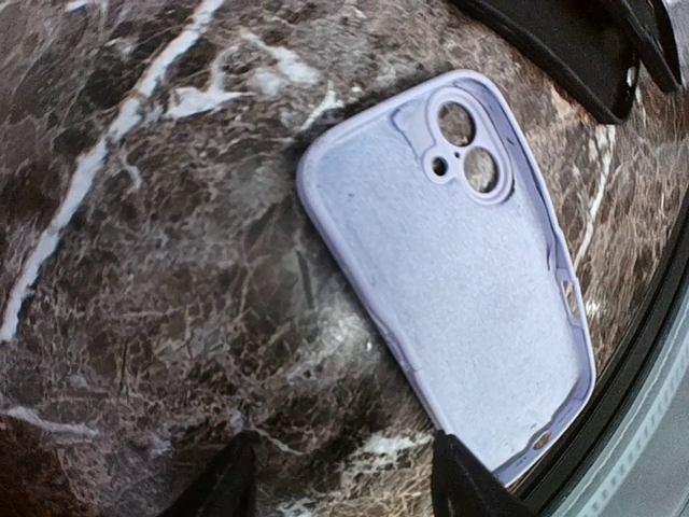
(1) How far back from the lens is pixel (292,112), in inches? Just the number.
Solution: 3.9
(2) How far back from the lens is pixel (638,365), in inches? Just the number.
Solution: 6.6
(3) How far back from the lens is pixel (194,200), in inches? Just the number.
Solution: 3.6
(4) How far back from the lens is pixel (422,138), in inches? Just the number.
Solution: 4.3
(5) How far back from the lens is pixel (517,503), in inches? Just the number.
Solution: 2.2
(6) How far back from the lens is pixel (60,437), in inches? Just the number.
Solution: 3.2
